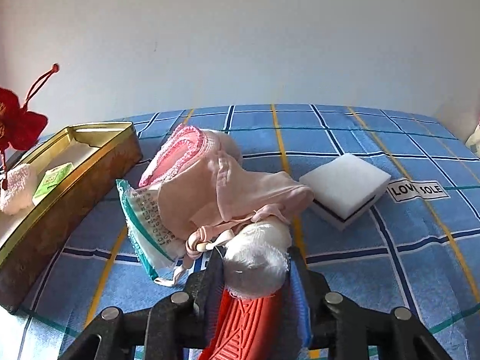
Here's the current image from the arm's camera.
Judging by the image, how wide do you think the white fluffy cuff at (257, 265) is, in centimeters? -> 3.1 cm
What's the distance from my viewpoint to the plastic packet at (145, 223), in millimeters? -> 125 mm
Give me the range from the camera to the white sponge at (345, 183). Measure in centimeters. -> 19.9 cm
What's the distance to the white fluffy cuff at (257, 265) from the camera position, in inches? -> 4.1 in
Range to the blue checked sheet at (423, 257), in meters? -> 0.156 m
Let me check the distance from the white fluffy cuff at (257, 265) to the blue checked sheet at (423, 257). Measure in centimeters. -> 15.3 cm
